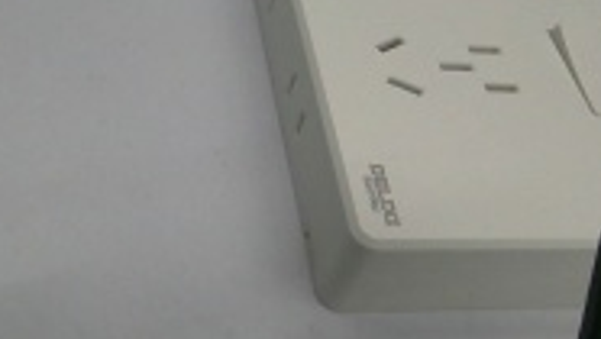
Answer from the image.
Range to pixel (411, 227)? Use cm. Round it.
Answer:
14 cm
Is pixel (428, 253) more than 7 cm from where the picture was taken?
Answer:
Yes
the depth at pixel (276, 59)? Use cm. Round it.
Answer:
19 cm
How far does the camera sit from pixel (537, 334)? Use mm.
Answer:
160 mm
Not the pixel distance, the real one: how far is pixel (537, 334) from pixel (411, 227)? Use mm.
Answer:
45 mm
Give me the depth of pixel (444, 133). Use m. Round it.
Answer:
0.16 m
